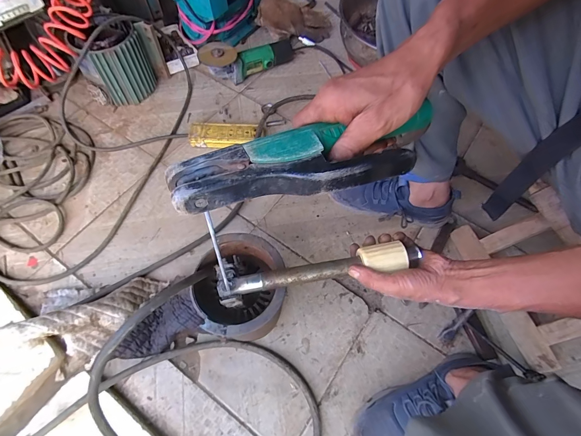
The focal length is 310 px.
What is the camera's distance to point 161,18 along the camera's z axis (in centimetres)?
99.5

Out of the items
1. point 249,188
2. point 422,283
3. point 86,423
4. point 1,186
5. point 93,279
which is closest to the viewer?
point 249,188

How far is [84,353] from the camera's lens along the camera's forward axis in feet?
1.820

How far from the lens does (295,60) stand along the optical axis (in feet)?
3.027

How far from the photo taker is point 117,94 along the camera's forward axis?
31.42 inches

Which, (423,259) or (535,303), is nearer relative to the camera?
(535,303)

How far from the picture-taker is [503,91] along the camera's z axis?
0.393 m

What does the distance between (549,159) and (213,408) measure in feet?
2.016

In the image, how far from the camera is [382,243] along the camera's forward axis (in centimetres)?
44.6

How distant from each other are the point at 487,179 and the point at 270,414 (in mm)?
690

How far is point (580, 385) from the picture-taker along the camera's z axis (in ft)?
1.837

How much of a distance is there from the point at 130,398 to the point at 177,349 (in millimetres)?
104

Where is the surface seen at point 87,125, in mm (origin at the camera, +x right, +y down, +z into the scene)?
(-512, -233, 792)

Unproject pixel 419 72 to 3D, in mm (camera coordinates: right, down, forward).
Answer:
(107, -120, 260)

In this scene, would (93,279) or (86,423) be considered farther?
(93,279)

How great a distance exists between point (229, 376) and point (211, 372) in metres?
0.032

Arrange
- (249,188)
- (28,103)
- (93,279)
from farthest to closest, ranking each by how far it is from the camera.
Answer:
(28,103), (93,279), (249,188)

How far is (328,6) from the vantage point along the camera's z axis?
1048 mm

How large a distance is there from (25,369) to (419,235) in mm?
784

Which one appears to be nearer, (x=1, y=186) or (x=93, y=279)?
(x=93, y=279)

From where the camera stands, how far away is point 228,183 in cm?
24.7

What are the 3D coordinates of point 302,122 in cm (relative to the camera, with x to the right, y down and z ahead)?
(1.1, -8.8, 29.2)

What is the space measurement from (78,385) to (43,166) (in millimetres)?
504
